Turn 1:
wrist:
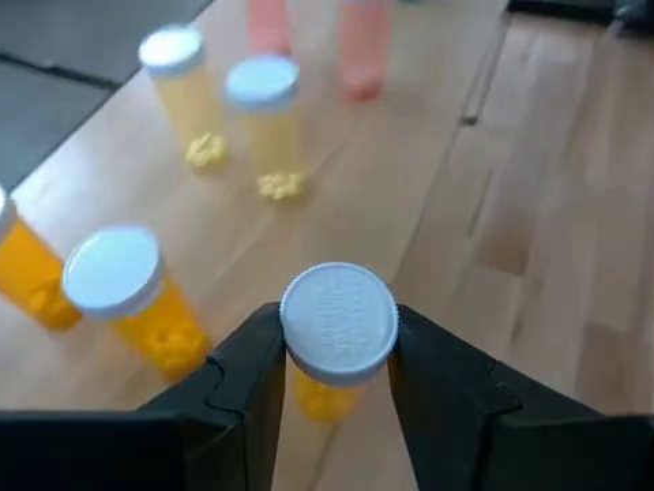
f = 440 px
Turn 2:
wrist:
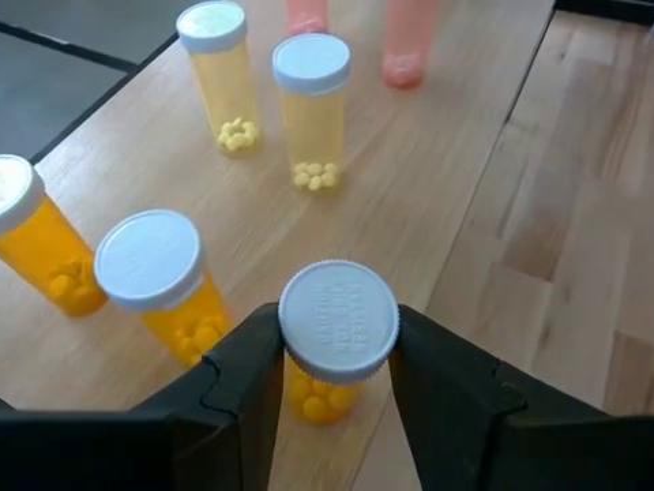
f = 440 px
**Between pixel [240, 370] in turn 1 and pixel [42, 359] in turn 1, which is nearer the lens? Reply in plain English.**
Comparing how far pixel [42, 359] in turn 1 and pixel [240, 370] in turn 1 are from the camera, the nearer is pixel [240, 370] in turn 1.

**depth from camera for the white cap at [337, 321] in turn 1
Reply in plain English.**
Along the camera's viewing axis, the white cap at [337, 321] in turn 1 is 9.3 centimetres out.

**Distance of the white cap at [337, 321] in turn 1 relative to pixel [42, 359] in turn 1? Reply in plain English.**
The estimated distance from the white cap at [337, 321] in turn 1 to pixel [42, 359] in turn 1 is 13.6 centimetres.

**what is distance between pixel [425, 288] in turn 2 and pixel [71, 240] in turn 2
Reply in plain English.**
The real-world distance between pixel [425, 288] in turn 2 and pixel [71, 240] in turn 2 is approximately 12.6 centimetres.

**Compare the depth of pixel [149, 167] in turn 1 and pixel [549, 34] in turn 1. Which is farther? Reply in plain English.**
Between pixel [149, 167] in turn 1 and pixel [549, 34] in turn 1, the object deeper in the scene is pixel [549, 34] in turn 1.

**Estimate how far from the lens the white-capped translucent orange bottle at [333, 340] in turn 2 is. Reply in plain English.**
The distance between the lens and the white-capped translucent orange bottle at [333, 340] in turn 2 is 9.2 centimetres.

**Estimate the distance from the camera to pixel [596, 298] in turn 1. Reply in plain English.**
From the lens, pixel [596, 298] in turn 1 is about 32.8 centimetres away.

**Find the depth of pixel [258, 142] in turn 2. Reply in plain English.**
The image puts pixel [258, 142] in turn 2 at a depth of 20.7 centimetres.

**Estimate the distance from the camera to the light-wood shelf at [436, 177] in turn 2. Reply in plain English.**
The distance between the lens and the light-wood shelf at [436, 177] in turn 2 is 19.5 centimetres.

